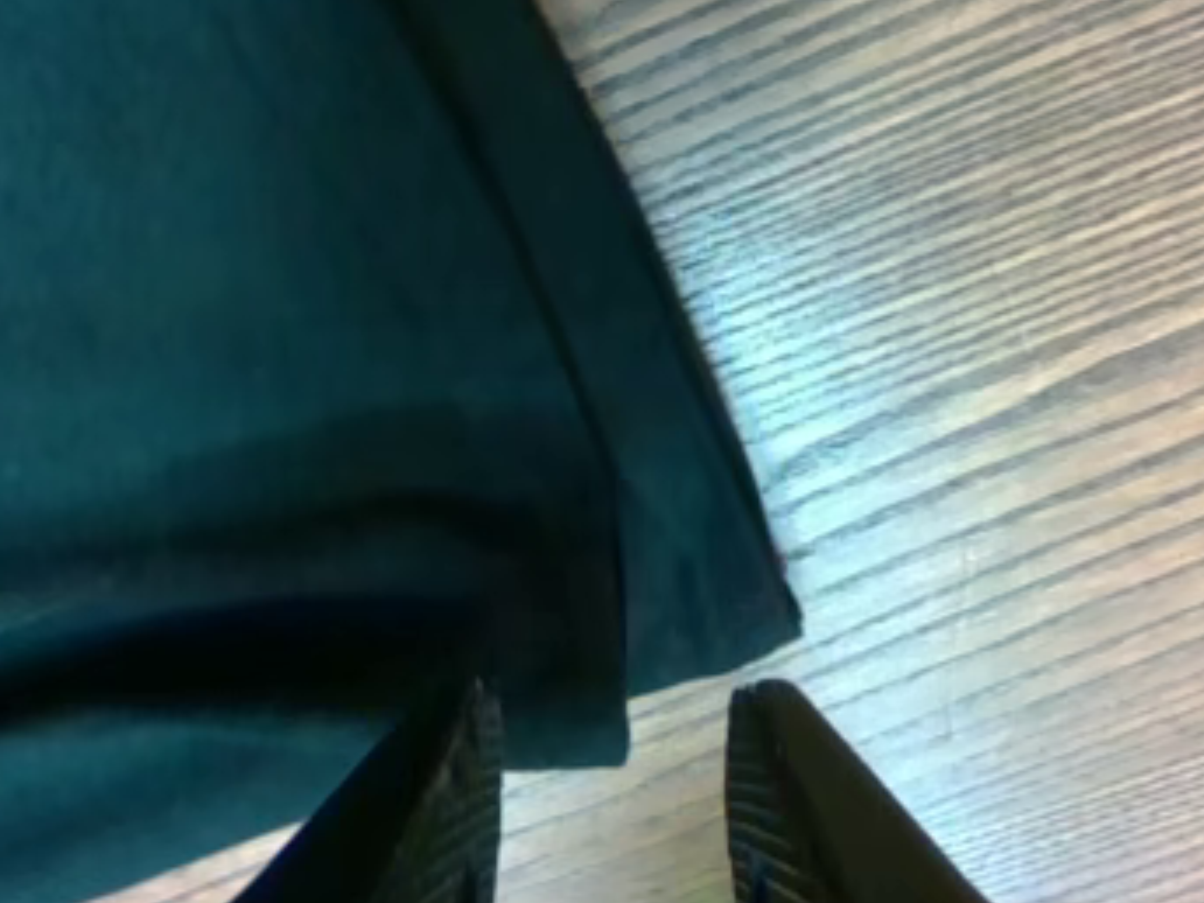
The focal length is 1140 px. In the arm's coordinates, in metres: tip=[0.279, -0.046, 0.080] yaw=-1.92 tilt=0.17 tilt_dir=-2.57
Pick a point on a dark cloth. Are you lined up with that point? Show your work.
Dark cloth: pixel (110, 407)
Where the gripper would land: (536, 266)
Offset right in the picture ≈ -0.065 m
Offset up in the picture ≈ -0.020 m
Picture right, in the arm's axes = (cos(yaw), sin(yaw)) = (cos(-1.92), sin(-1.92)) = (-0.342, -0.940)
Picture up, in the arm's axes = (-sin(yaw), cos(yaw)) = (0.940, -0.342)
Move = offset right * picture right + offset up * picture up = -0.065 * (-0.342, -0.940) + (-0.020) * (0.940, -0.342) = (0.003, 0.068) m
Target = tip + move = (0.279, -0.046) + (0.003, 0.068) = (0.282, 0.022) m
Length of the move = sqrt(0.003^2 + 0.068^2) = 0.068 m
Lined up (within 0.02 m)? 0.068 >= 0.02, so no
